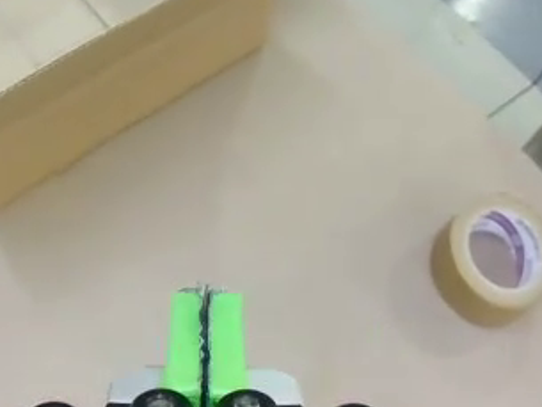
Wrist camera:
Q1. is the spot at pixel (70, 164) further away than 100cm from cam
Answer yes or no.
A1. No

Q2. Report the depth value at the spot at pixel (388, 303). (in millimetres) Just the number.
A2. 579

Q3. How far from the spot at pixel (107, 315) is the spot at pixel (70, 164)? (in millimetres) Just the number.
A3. 155

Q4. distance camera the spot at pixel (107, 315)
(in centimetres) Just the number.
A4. 53.5

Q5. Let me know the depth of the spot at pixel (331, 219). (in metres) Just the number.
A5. 0.608

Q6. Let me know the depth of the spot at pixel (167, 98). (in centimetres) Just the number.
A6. 63.0

